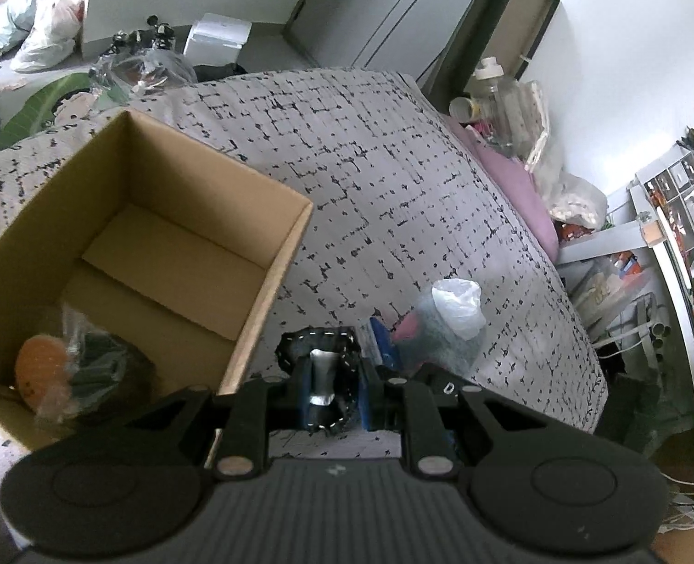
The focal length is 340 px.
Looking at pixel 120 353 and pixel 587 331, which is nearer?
pixel 120 353

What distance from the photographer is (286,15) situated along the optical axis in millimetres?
1119

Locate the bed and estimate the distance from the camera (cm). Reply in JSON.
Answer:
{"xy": [385, 171], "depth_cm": 38.5}

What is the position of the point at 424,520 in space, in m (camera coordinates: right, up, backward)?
(0.013, -0.039, -0.045)

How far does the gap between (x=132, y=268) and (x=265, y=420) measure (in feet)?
0.635

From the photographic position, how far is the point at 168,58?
70.9 centimetres

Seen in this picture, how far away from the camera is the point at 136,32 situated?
2.329ft

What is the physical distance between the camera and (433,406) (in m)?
0.084

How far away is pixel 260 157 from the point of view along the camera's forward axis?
30.6cm

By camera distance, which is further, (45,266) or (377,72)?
(377,72)

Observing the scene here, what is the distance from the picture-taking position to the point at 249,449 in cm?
6.3

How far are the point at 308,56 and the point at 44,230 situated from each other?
138.4cm

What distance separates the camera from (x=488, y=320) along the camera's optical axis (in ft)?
1.210

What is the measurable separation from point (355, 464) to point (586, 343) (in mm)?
579

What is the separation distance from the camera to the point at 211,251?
0.246 m

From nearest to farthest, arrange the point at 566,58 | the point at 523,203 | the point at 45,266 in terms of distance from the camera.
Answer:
the point at 45,266
the point at 523,203
the point at 566,58

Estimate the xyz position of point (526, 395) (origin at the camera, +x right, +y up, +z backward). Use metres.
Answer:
(0.209, -0.130, -0.341)

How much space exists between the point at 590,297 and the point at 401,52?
3.140 ft

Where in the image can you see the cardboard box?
[271,271]
